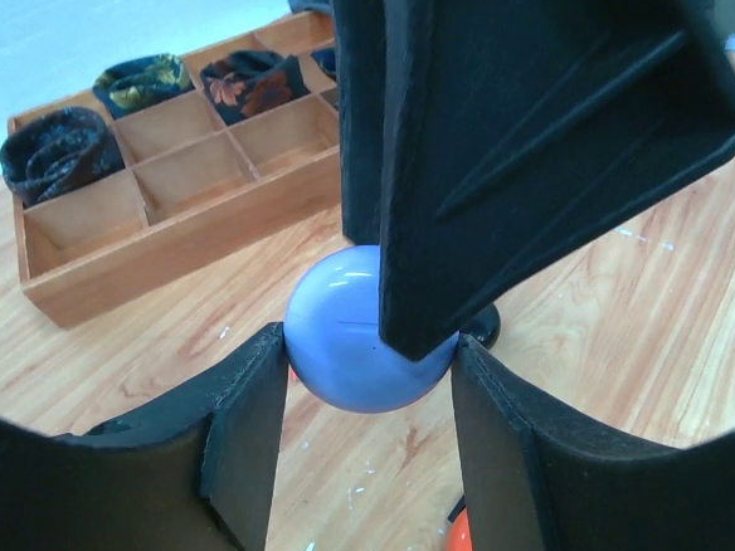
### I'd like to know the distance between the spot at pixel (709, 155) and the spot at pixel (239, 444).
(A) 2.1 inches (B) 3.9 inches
(B)

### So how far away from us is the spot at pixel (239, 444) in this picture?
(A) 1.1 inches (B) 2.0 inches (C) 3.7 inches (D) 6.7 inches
(C)

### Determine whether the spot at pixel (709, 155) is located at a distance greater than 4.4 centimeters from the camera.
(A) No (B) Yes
(B)

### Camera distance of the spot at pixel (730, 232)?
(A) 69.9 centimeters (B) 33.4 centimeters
(B)

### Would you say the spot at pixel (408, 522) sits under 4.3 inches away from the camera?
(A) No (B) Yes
(A)

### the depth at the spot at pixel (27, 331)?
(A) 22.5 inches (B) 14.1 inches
(B)

